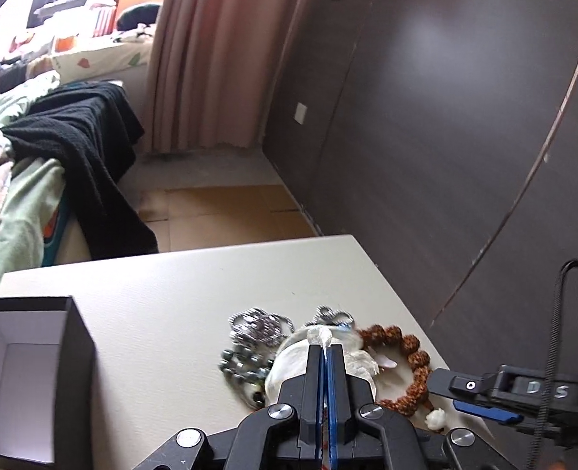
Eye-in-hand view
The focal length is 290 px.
Prompt: what is distance of point <536, 184> to the camera
Response: about 38.4 cm

Prompt: Please report the distance between the lens and point <478, 349>.
Response: about 49.3 cm

Prompt: How far is point <351, 267> from me, looking through this camera?
Response: about 31.2 cm

Prompt: What distance is point <503, 286> from the camera at?
Response: about 45.1 cm

Prompt: Which sits closer to the camera, point <467, 254> or point <361, 114>, in this frame?
Response: point <467, 254>

